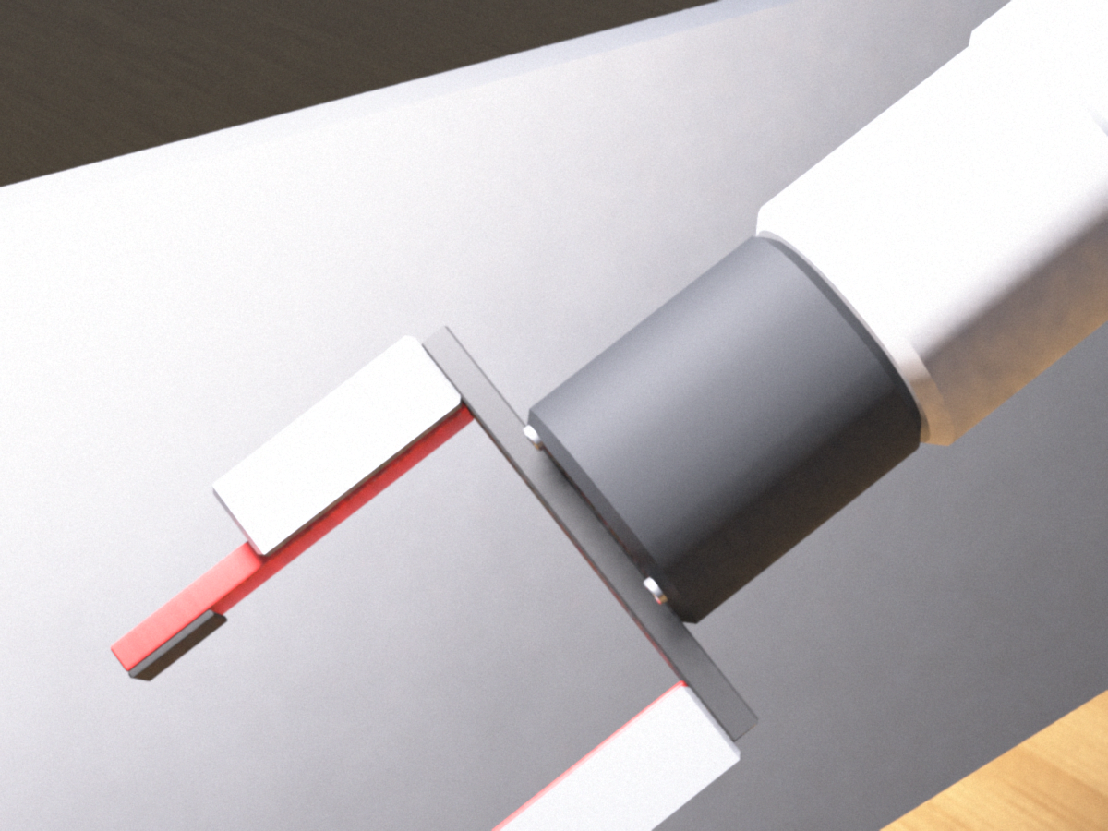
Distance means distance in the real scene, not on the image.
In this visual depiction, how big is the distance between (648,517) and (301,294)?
362 mm

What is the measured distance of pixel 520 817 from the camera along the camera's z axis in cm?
33.6

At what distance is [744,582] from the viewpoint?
1.139 ft

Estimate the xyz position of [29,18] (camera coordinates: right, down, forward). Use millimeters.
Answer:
(-1166, -881, 4332)

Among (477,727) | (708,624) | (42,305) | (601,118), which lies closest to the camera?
(42,305)

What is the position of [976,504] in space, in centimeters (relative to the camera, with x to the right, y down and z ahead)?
(21.6, 4.5, 99.5)

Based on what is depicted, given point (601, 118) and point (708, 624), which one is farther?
point (708, 624)

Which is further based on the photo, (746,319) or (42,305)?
(42,305)

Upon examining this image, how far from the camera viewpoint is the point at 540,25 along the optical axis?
423.9 centimetres

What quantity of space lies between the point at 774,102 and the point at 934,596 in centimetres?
32.3

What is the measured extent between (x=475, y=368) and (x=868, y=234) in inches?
2.89

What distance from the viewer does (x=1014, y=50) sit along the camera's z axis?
1.140 feet

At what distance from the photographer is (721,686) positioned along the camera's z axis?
0.337m

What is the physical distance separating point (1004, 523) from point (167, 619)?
2.410ft

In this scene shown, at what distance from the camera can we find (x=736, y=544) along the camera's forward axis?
33.6cm

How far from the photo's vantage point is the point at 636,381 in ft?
1.110

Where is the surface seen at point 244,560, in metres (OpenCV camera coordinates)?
(-0.056, 0.026, 0.352)

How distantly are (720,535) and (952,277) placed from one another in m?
0.059

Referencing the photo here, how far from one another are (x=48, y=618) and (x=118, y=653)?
320mm

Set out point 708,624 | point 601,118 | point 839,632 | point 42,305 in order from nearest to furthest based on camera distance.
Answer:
1. point 42,305
2. point 601,118
3. point 708,624
4. point 839,632

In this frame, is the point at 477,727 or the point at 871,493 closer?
the point at 477,727

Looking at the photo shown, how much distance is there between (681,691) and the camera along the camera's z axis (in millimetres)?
338

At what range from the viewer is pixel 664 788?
13.20 inches
